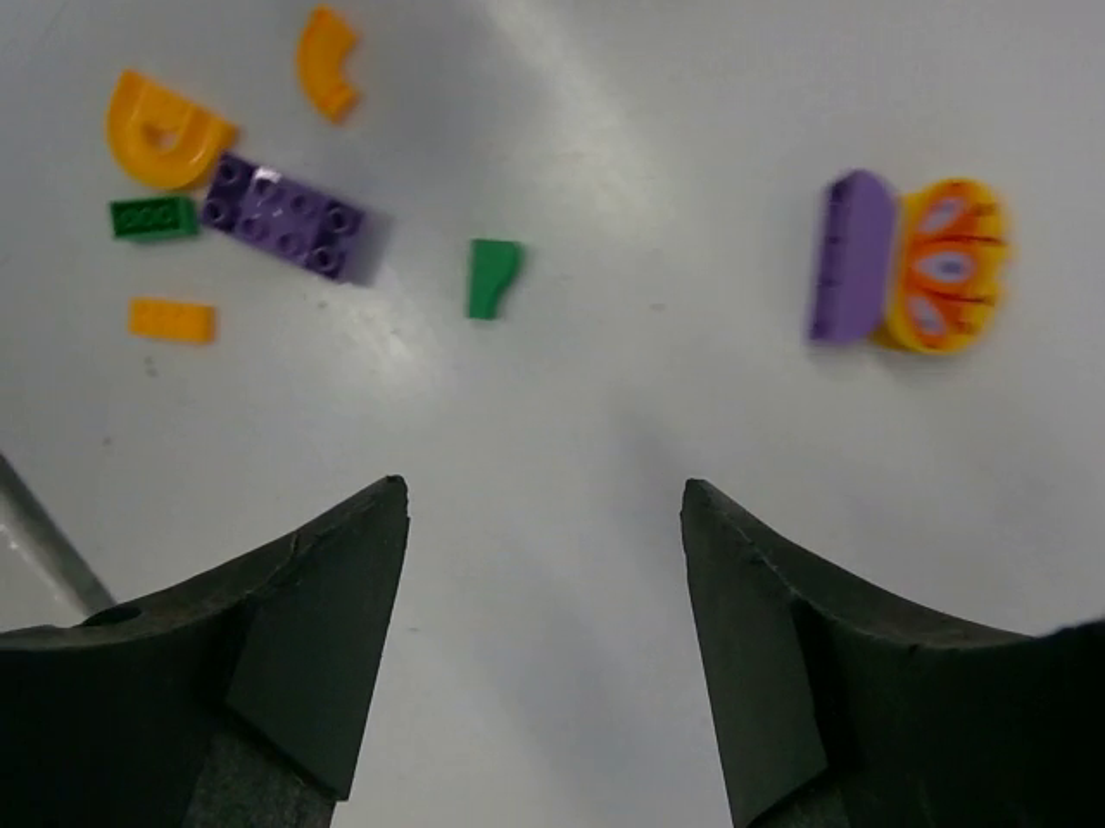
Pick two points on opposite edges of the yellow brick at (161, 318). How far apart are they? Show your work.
Physical span ≈ 3.5 cm
Edge pixels: (130, 315), (214, 325)
Span in pixels = √((214 - 130)² + (325 - 315)²) = 85 px
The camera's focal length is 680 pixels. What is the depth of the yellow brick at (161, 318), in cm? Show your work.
Depth = focal length · physical span / span in pixels = 680 · 3.5 / 85 = 28.0 cm
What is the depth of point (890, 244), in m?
0.24
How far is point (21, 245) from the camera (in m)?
0.29
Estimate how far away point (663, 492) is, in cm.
29.1
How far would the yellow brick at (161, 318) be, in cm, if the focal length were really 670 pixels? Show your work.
Depth = focal length · physical span / span in pixels = 670 · 3.5 / 85 = 27.6 cm
